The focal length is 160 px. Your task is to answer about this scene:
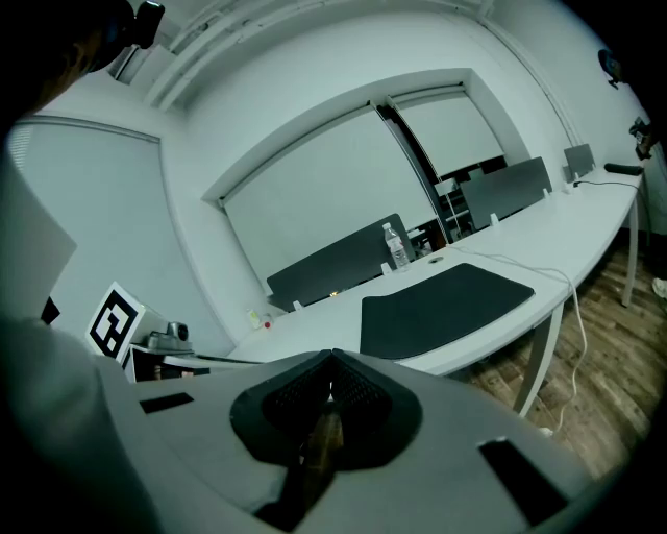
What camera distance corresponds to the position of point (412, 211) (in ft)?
2.729

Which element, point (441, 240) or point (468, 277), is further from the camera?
point (441, 240)

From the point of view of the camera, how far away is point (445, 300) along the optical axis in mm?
343

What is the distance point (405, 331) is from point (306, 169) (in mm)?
995

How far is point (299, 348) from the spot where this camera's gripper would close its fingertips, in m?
0.428

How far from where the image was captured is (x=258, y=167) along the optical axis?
3.006ft

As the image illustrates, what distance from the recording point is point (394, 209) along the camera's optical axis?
33.26 inches

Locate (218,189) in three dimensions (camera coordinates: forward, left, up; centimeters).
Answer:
(90.9, 81.4, 58.6)

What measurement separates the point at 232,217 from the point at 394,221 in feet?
3.574

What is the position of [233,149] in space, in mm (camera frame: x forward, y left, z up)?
(765, 630, 780)

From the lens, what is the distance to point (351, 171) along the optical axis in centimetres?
83.5

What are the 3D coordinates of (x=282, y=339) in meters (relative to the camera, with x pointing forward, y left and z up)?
(0.599, 0.201, -0.279)

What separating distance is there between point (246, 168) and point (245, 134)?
0.229 m

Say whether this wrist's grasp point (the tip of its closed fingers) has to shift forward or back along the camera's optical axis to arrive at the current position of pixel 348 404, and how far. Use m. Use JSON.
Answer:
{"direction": "back", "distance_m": 0.025}

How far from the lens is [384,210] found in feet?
2.806

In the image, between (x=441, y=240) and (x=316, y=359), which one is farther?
(x=441, y=240)

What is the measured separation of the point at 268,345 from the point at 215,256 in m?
0.685

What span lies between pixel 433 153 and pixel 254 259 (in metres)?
1.409

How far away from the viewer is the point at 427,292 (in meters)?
0.419

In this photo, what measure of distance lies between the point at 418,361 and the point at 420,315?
13.6 cm

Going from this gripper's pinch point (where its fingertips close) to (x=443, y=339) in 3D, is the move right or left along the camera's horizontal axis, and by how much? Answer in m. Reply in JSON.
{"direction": "right", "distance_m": 0.216}

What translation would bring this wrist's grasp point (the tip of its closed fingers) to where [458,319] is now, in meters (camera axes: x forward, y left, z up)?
(0.160, -0.266, -0.047)

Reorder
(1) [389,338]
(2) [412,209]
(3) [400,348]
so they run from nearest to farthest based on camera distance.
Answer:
(3) [400,348] → (1) [389,338] → (2) [412,209]

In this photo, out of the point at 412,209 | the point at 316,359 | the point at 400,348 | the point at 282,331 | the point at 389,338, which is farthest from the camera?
the point at 412,209

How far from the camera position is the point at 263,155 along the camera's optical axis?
85.7 centimetres

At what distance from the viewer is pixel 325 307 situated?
0.736m

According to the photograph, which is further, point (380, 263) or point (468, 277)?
point (380, 263)
